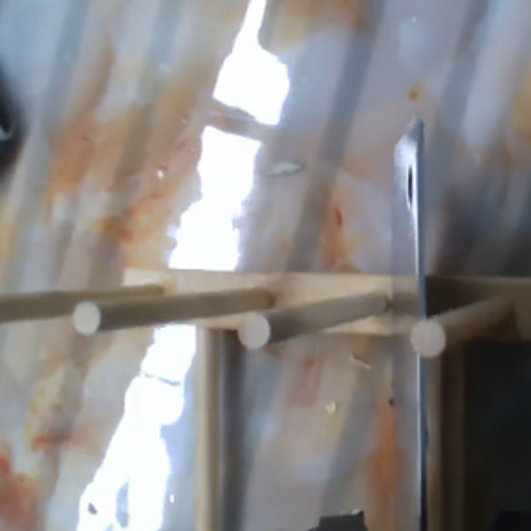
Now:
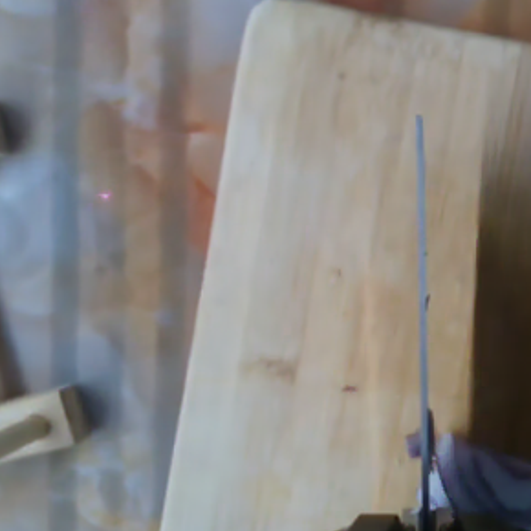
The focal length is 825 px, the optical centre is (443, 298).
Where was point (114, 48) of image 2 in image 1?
out of view
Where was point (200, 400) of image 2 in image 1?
out of view
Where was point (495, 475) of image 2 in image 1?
out of view
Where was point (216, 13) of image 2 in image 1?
out of view
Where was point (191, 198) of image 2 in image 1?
out of view
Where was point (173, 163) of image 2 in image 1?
out of view
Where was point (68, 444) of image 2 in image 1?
out of view
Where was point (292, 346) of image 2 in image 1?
out of view
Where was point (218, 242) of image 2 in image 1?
out of view
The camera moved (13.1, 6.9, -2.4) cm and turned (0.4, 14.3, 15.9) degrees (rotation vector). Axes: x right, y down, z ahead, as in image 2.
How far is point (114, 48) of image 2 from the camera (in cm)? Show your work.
Match in image 1: out of view, so can't triangulate
Depth ≈ 30.8 cm
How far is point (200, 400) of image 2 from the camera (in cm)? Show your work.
Match in image 1: out of view, so can't triangulate
Depth ≈ 29.9 cm
